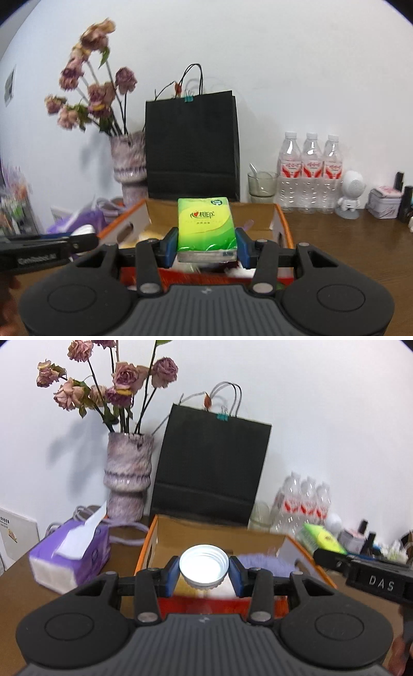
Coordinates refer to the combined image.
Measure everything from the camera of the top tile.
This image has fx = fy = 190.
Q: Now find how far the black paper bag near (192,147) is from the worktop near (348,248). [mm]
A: 460
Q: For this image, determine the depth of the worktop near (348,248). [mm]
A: 331
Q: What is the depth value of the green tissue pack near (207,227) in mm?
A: 143
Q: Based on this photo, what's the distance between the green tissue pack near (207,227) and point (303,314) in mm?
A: 107
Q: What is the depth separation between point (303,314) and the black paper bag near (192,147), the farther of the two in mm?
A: 449
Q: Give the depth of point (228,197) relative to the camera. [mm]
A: 489
